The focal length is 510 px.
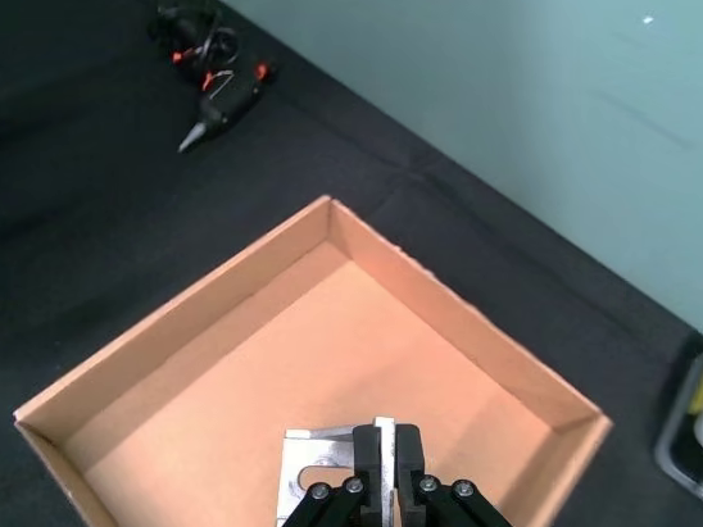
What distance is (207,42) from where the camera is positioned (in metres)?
0.39

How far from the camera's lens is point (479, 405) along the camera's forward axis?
0.29 m

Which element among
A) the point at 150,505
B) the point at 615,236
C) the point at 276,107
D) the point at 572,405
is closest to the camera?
the point at 150,505

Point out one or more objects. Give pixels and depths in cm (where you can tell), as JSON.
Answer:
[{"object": "angle iron", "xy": [323, 482]}, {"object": "box", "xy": [168, 348], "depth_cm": 27.7}]

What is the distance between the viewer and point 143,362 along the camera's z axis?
0.27 metres

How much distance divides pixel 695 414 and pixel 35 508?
339 mm

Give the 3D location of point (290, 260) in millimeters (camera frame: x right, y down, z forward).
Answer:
(-39, -2, 323)

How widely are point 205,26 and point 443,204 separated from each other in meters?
0.24

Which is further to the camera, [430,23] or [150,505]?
[430,23]

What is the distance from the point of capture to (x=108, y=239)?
32.5 cm

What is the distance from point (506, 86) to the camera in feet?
2.09

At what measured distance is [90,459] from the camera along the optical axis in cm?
24.9

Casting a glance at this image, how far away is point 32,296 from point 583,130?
0.58 metres

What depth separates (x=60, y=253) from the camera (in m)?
0.31

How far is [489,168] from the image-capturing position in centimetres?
73.6

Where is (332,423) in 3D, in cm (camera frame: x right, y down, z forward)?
(-1.0, 8.6, 27.3)

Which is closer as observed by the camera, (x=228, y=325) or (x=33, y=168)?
(x=228, y=325)

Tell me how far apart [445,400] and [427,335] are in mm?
41
